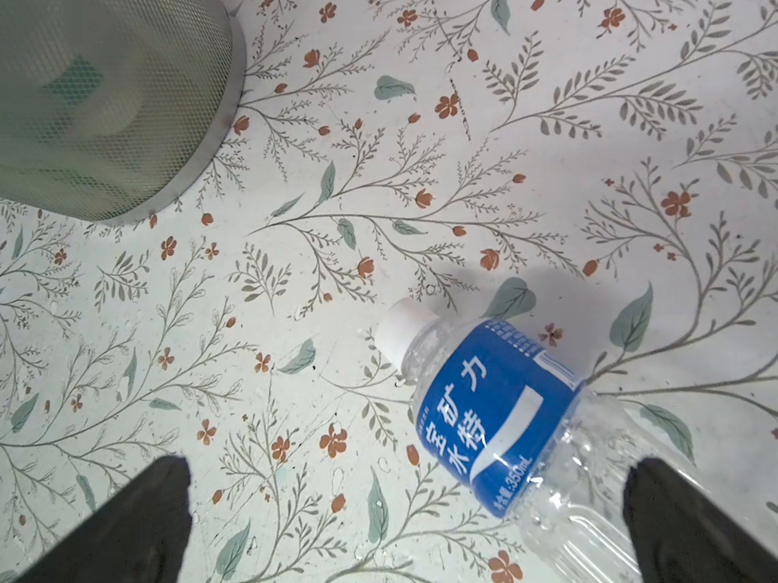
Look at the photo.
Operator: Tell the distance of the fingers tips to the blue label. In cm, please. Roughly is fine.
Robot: About 9 cm
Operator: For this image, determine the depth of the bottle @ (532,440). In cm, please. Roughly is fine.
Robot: About 17 cm
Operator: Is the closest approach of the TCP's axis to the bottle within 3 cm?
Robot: No
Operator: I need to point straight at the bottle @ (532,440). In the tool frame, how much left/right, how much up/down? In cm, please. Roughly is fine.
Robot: Right 4 cm, then down 5 cm
